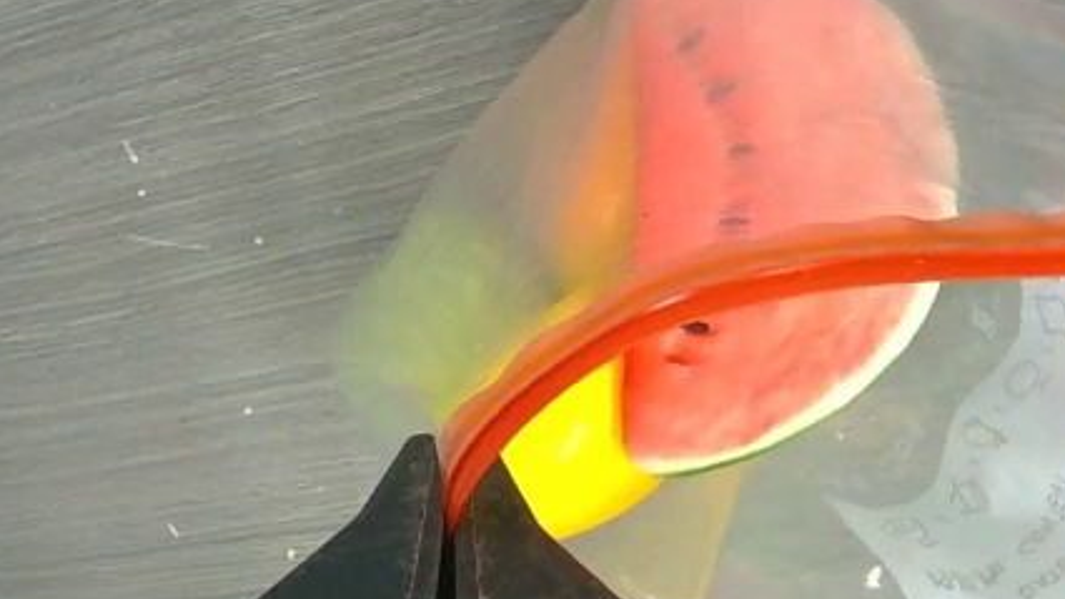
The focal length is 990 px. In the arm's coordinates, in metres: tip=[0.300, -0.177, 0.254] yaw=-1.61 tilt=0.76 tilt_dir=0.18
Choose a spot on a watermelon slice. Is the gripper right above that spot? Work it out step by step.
Watermelon slice: pixel (763, 131)
Going straight down, the gripper lands at: (577, 306)
Offset right in the image ≈ 0.056 m
Offset up in the image ≈ 0.059 m
Image right, in the arm's axes = (cos(yaw), sin(yaw)) = (cos(-1.61), sin(-1.61)) = (-0.039, -0.999)
Image up, in the arm's axes = (-sin(yaw), cos(yaw)) = (0.999, -0.039)
Move = offset right × image right + offset up × image up = 0.056 × (-0.039, -0.999) + 0.059 × (0.999, -0.039) = (0.057, -0.058) m
Goal = tip + move = (0.300, -0.177) + (0.057, -0.058) = (0.357, -0.235) m
Distance to move = √(0.057² + (-0.058)²) = 0.081 m
Lined up (within 0.02 m)? 0.081 ≥ 0.02, so no
